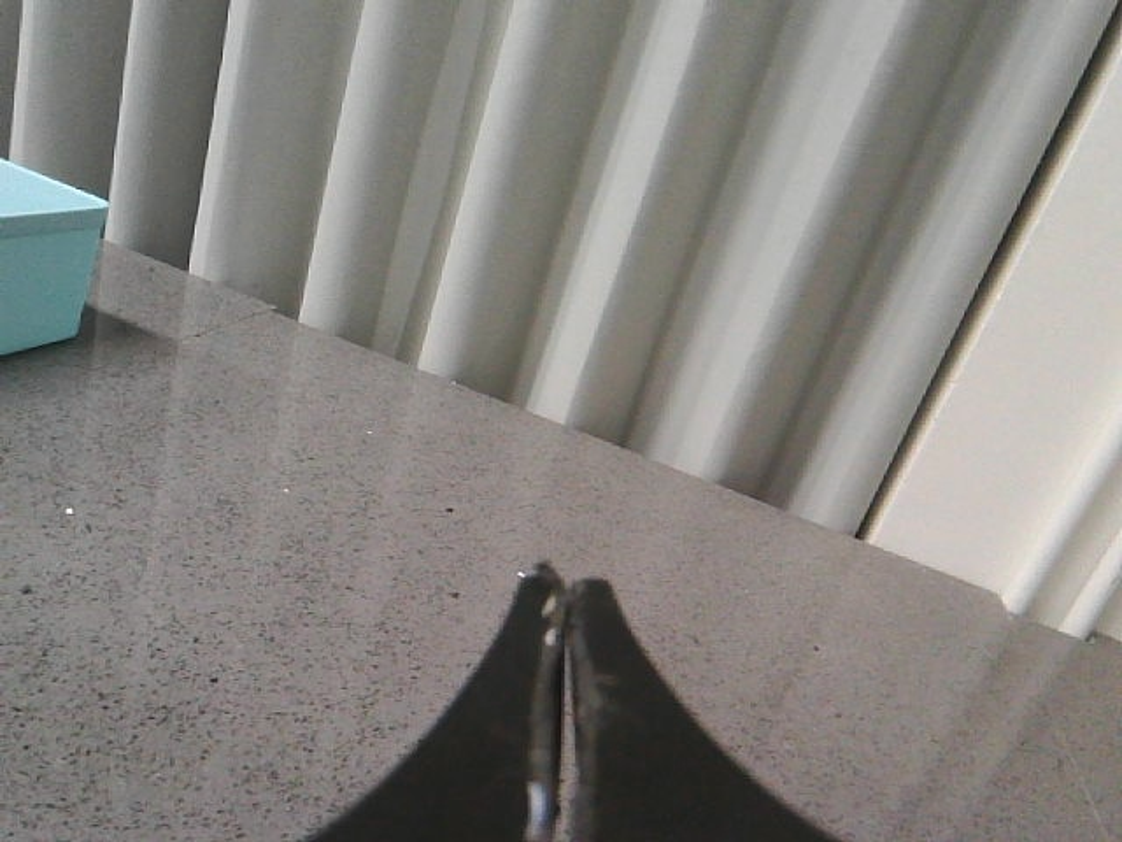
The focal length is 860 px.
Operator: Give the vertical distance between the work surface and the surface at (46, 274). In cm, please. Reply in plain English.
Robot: The surface at (46, 274) is 6.0 cm above the work surface.
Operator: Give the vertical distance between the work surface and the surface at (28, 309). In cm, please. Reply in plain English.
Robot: Relative to the work surface, the height of the surface at (28, 309) is 3.7 cm.
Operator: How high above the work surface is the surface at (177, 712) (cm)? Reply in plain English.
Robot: Measured up from the work surface, the surface at (177, 712) is at 0.0 cm.
